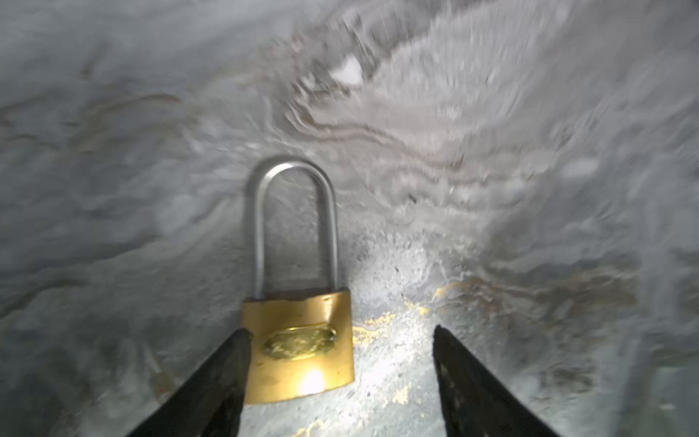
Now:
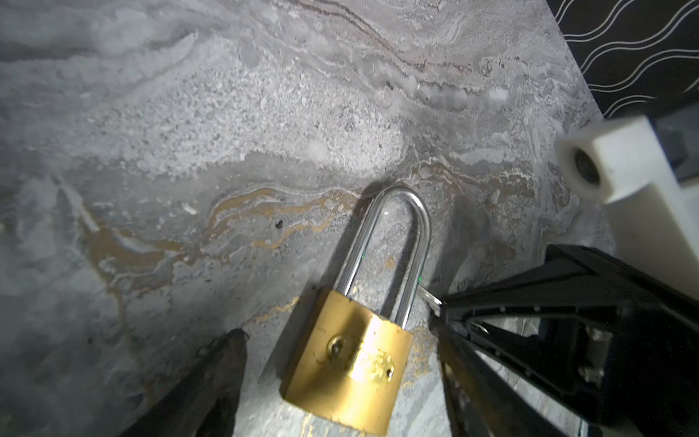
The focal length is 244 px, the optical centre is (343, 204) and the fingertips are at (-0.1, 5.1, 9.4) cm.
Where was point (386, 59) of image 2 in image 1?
[410, 169]
